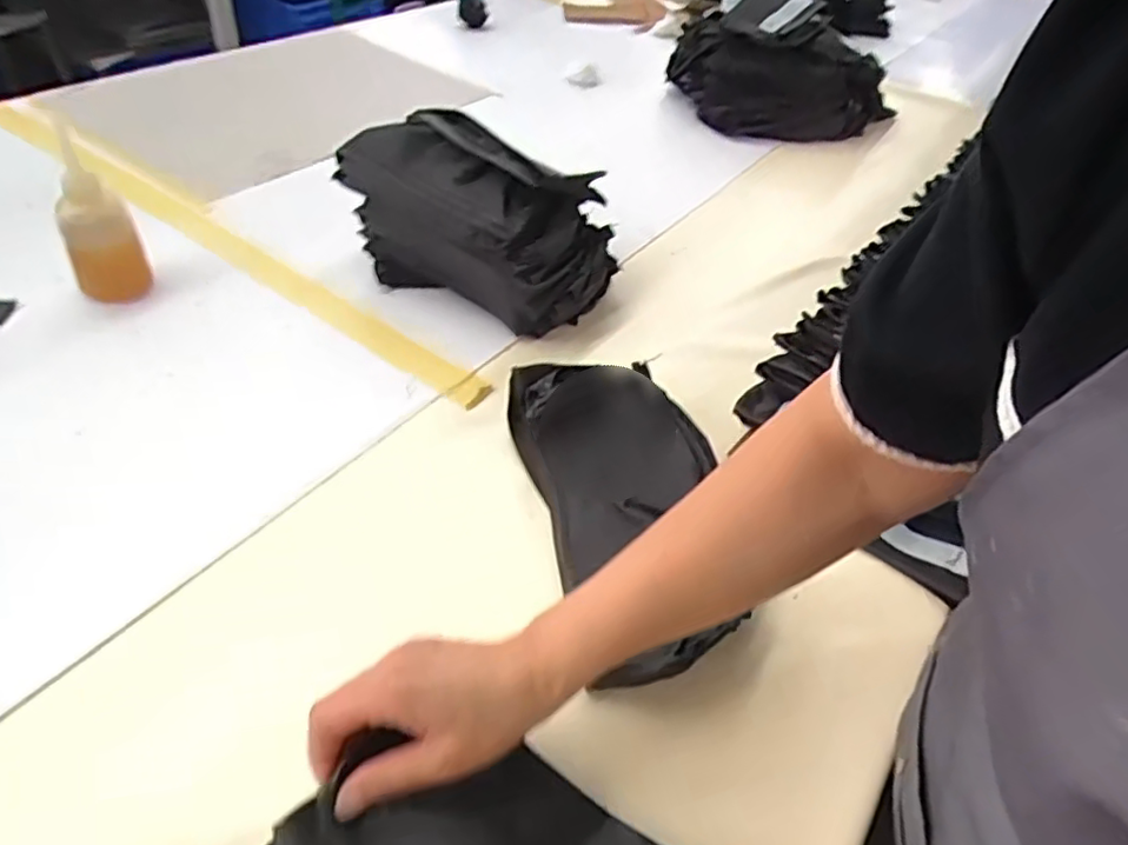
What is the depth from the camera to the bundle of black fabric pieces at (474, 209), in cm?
74.5
